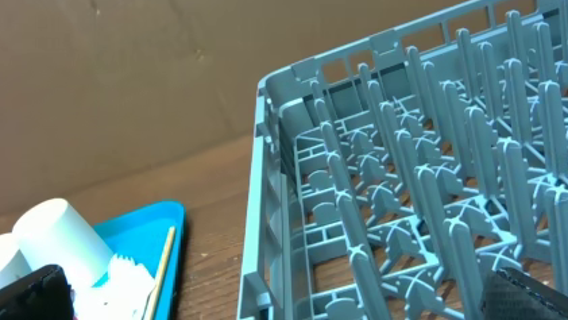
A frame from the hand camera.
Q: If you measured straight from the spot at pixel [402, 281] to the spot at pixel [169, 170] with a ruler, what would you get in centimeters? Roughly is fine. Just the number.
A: 42
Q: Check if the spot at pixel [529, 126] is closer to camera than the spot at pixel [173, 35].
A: Yes
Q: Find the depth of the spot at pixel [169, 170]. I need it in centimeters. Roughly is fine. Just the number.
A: 64
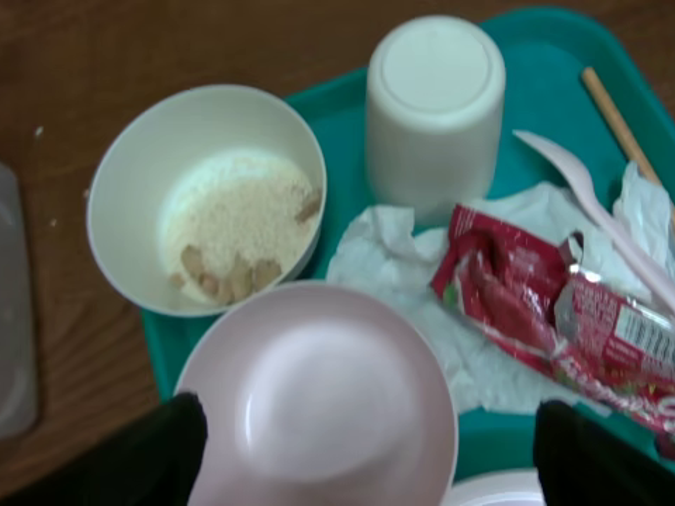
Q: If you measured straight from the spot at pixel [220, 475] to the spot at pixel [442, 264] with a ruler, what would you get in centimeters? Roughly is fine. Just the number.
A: 14
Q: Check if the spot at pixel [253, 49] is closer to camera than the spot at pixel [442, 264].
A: No
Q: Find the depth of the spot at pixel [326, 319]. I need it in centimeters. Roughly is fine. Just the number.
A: 23
